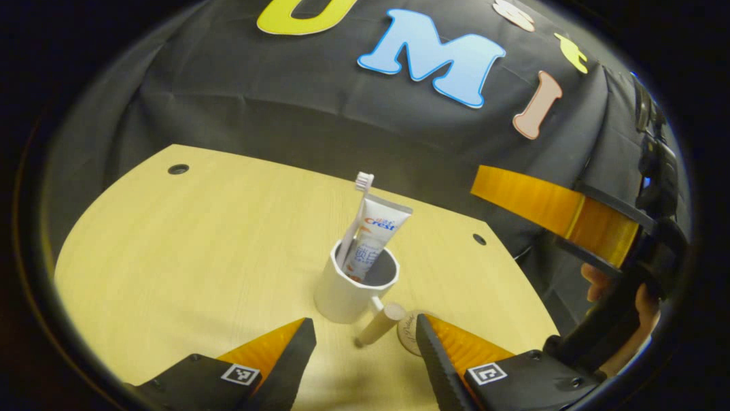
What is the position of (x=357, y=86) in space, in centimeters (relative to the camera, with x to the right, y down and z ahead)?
(-2.0, -36.6, 50.4)

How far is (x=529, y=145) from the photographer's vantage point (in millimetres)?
538

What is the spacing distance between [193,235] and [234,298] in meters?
0.162

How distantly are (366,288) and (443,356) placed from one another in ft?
0.450

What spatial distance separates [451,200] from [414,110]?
0.371m

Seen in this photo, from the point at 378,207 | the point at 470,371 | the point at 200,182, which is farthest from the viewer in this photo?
the point at 200,182

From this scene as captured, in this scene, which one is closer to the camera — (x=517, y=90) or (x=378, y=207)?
(x=378, y=207)

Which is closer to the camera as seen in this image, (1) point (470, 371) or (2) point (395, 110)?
(1) point (470, 371)

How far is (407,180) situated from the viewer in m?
0.676

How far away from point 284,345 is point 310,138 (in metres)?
0.593

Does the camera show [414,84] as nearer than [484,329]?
No

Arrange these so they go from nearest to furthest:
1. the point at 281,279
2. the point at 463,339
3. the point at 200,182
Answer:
the point at 463,339 → the point at 281,279 → the point at 200,182

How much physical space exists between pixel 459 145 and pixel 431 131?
4.16 inches

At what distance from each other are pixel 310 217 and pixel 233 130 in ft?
1.384

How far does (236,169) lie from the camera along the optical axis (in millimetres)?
525

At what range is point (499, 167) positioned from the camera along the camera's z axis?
62.9cm

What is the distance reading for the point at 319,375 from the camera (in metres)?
0.186

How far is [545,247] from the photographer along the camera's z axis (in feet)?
2.119

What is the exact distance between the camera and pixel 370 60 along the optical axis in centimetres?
45.9

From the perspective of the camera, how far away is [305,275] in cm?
32.3

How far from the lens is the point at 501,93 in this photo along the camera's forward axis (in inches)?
19.91

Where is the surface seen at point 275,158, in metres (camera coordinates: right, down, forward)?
(-0.271, -0.168, 0.611)

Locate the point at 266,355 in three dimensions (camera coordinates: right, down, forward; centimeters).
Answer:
(-5.3, 8.7, 7.9)
